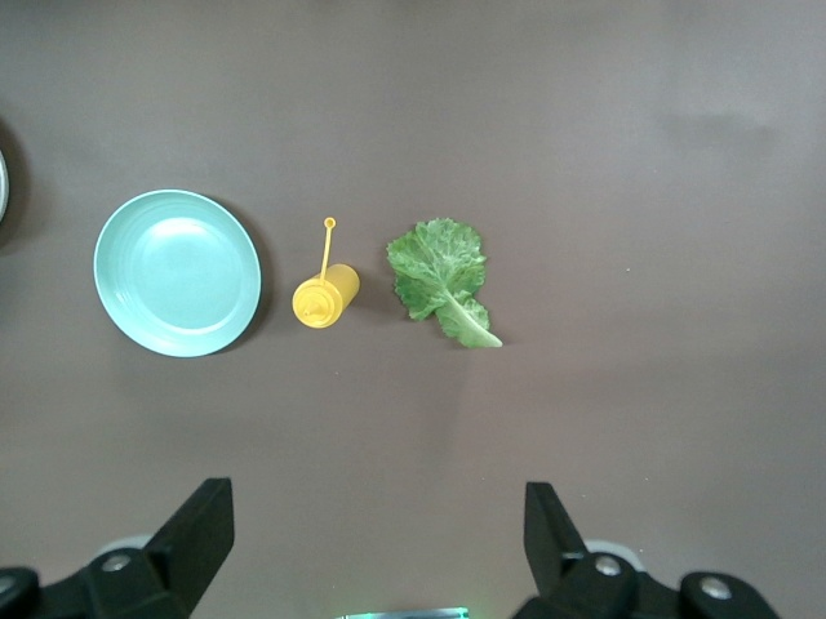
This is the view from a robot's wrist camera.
### Would panning the wrist camera slightly right bring the mint-green plate near (176, 261) nearer the image centre?
Options: no | yes
no

### Within the frame, could more equal-width items be lined up side by side to the right of the mint-green plate near (176, 261) than to its left?
Options: yes | no
yes

